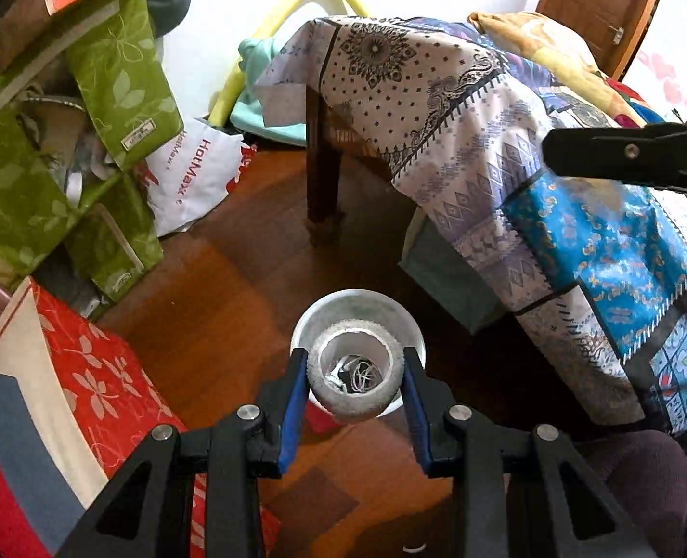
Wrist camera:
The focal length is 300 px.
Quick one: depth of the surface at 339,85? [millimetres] 349 millimetres
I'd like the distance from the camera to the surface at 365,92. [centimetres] 33.1 centimetres
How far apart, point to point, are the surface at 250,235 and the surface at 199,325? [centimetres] 25.1 centimetres
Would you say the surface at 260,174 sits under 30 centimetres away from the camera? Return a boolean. False
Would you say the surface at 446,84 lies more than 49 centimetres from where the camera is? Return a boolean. False
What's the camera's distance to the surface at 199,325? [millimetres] 580 millimetres
